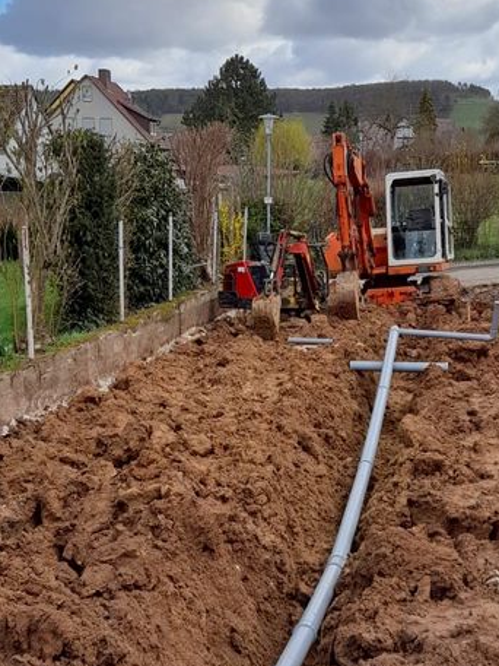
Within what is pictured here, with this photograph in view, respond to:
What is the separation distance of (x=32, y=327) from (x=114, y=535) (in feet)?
13.1

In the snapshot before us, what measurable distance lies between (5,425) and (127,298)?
5485 millimetres

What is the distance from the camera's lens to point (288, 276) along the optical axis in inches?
662

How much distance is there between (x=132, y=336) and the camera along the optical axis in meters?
11.2

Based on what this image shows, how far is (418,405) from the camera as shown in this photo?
32.9 feet

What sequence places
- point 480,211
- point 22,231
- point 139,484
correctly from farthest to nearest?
point 480,211, point 22,231, point 139,484

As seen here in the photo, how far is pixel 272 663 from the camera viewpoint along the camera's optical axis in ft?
17.6

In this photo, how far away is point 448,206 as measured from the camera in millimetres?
16858

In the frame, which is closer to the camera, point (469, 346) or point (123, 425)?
point (123, 425)

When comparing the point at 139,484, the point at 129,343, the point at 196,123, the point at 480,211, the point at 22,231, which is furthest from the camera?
the point at 196,123

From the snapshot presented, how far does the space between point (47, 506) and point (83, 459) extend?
3.50 ft

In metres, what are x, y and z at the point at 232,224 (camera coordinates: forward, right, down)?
(19.49, -0.32, -2.20)

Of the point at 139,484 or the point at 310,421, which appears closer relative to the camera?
the point at 139,484

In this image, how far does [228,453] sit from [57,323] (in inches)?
174

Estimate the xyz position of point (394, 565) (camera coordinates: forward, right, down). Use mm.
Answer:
(5623, 902, 1446)

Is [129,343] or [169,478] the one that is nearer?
[169,478]

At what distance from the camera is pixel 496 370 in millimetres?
11985

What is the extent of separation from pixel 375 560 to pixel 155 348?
6.71 metres

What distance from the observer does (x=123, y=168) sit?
13.3 metres

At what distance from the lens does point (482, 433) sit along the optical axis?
903cm

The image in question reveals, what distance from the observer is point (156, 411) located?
8519mm

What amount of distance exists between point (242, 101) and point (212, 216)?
2055 inches

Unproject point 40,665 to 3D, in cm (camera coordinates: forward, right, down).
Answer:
(425, -97, 154)
